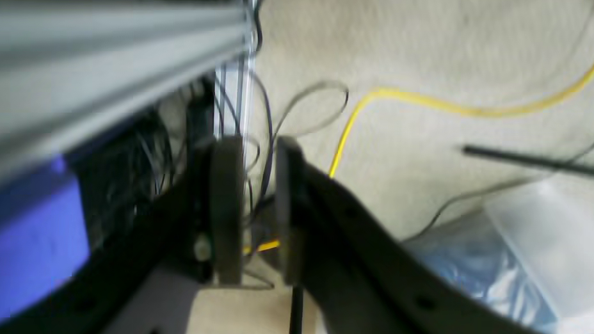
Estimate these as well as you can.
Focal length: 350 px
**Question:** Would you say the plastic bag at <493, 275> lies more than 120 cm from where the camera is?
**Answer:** No.

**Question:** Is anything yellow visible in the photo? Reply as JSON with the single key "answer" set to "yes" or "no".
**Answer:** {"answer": "yes"}

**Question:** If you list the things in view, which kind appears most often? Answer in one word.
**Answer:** Cables

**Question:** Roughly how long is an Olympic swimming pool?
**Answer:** 50 metres

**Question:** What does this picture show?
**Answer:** A blurry close-up from a gripper camera shows dark gripper fingers over a pale surface with black and yellow cables, clear plastic at the lower right, and a blue-purple object and a grey bar at the left.

